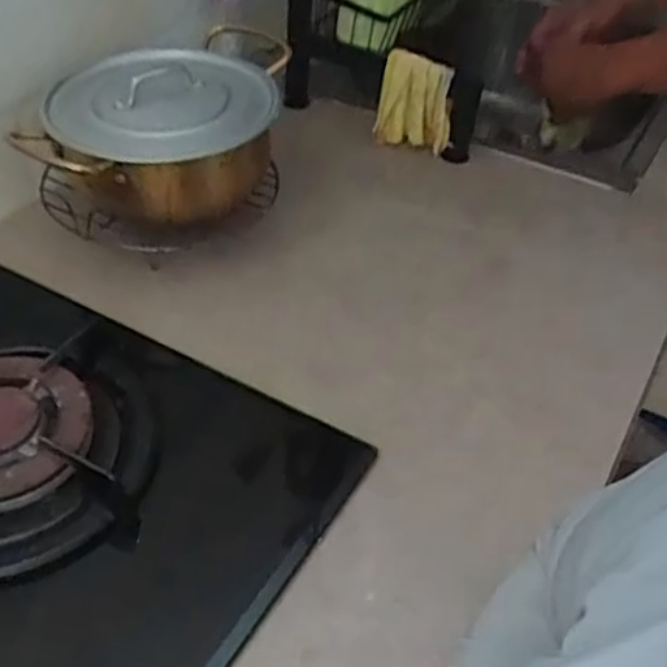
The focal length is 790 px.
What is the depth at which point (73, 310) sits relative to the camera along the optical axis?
0.672 metres

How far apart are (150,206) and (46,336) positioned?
0.138m

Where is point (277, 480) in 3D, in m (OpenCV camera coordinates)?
(-0.040, 0.105, 0.568)

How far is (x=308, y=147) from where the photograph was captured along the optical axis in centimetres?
86.2

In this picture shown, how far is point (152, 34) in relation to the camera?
941 millimetres

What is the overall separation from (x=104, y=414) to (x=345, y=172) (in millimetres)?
395

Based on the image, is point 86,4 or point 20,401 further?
point 86,4

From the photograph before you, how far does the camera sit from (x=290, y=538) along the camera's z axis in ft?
1.793

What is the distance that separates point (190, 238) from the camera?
2.326ft

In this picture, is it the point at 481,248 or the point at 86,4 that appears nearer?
the point at 481,248

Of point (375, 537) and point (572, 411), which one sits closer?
point (375, 537)

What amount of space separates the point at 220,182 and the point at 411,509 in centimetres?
32.0

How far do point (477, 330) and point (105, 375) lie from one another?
1.060 feet

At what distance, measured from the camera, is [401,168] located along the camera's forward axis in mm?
866

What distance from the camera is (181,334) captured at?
649 millimetres

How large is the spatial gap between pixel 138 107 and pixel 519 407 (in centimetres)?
40.1

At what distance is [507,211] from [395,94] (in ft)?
0.562

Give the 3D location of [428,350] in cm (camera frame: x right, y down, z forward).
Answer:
(8.1, 1.5, 68.4)

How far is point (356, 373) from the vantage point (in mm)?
649

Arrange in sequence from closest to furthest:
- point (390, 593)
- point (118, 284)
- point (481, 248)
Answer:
1. point (390, 593)
2. point (118, 284)
3. point (481, 248)

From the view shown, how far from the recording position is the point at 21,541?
1.663ft

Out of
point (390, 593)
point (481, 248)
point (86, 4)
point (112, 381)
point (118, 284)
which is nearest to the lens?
point (390, 593)

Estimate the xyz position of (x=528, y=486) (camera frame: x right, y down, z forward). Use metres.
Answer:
(0.139, 0.109, 0.568)
